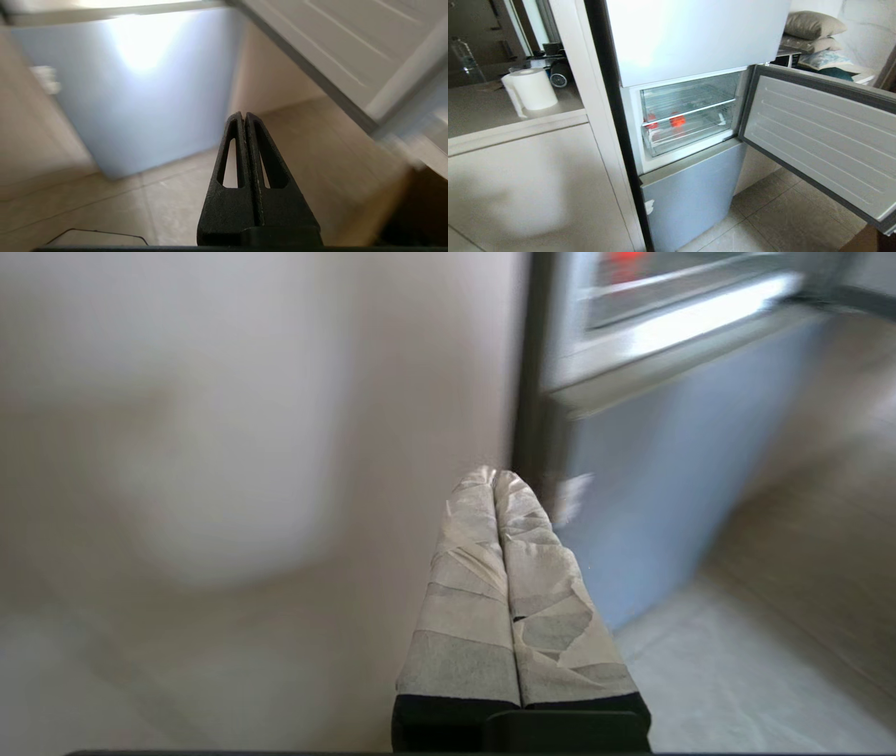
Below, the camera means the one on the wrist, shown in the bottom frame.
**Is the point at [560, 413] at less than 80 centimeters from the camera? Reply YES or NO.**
YES

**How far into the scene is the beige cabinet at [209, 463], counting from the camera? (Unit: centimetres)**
~41.0 centimeters

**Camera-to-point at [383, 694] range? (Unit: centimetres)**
~86.2 centimeters

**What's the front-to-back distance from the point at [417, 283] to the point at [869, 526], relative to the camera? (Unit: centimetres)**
~102.0 centimeters

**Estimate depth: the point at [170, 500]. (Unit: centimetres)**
~41.1 centimeters

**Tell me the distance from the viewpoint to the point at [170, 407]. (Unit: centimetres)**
~36.5 centimeters

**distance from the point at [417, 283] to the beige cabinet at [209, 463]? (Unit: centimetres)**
~24.2 centimeters

